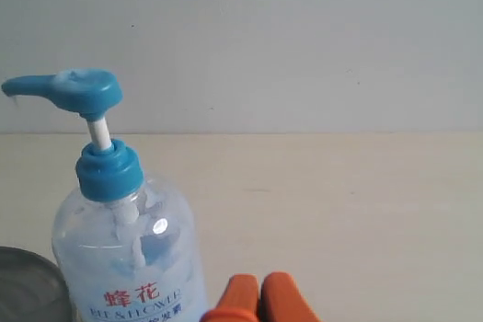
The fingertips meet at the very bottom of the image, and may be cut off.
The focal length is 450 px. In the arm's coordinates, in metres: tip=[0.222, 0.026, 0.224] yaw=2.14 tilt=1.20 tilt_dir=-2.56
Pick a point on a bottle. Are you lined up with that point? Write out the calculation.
Bottle: pixel (132, 273)
Where the gripper would land, going straight down: below the image
Offset right in the image ≈ -0.074 m
Offset up in the image ≈ 0.092 m
Image right, in the arm's axes = (cos(yaw), sin(yaw)) = (cos(2.14), sin(2.14)) = (-0.539, 0.842)
Image up, in the arm's axes = (-sin(yaw), cos(yaw)) = (-0.842, -0.539)
Move = offset right × image right + offset up × image up = -0.074 × (-0.539, 0.842) + 0.092 × (-0.842, -0.539) = (-0.038, -0.112) m
Target = tip + move = (0.222, 0.026) + (-0.038, -0.112) = (0.184, -0.086) m
Length of the move = √((-0.038)² + (-0.112)²) = 0.118 m
Lined up (within 0.02 m)? 0.118 ≥ 0.02, so no
